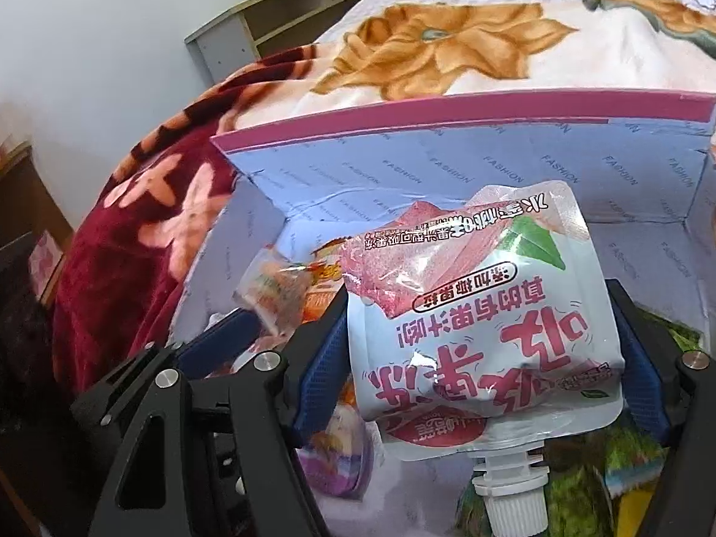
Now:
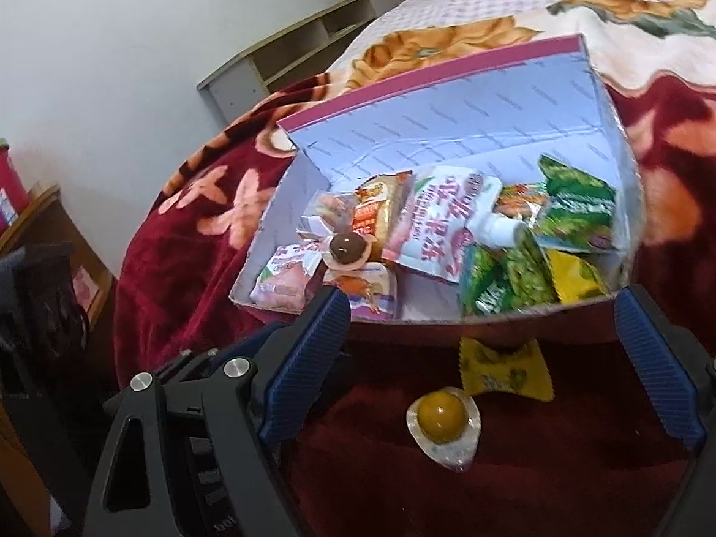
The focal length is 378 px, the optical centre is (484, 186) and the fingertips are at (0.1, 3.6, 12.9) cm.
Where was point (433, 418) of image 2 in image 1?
out of view
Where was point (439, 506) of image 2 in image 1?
out of view
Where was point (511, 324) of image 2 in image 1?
out of view
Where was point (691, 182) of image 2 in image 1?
out of view
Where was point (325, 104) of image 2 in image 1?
[274, 125]
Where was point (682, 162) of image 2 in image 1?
out of view
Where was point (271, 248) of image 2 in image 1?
[202, 317]
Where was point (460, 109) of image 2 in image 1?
[477, 166]
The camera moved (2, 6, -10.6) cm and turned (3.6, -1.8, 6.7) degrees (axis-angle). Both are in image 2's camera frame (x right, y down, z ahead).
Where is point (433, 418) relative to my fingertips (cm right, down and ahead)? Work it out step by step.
In image 1: out of view, so can't triangulate
Depth by eye ≈ 15.6 cm
Right of the camera ≈ -2.4 cm
Down from the camera ≈ 11.2 cm
Offset = (right, down, depth) - fingertips = (-2.4, 11.2, 15.6) - (0.1, 3.6, 12.9) = (-2.5, 7.6, 2.7) cm
Would the fingertips close on that exact spot? no
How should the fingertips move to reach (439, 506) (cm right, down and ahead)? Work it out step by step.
In image 1: out of view, so can't triangulate
Depth by eye ≈ 12.9 cm
Right of the camera ≈ -2.1 cm
Down from the camera ≈ 15.1 cm
Offset = (right, down, depth) - fingertips = (-2.1, 15.1, 12.9) - (0.1, 3.6, 12.9) = (-2.2, 11.5, 0.0) cm
Would the fingertips close on that exact spot? no
